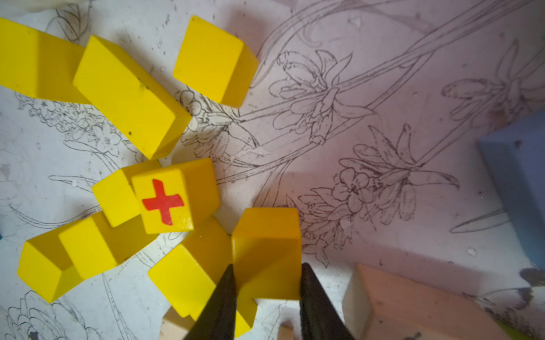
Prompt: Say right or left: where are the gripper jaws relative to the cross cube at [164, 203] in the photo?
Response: right

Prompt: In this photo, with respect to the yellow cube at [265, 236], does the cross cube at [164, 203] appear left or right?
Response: left

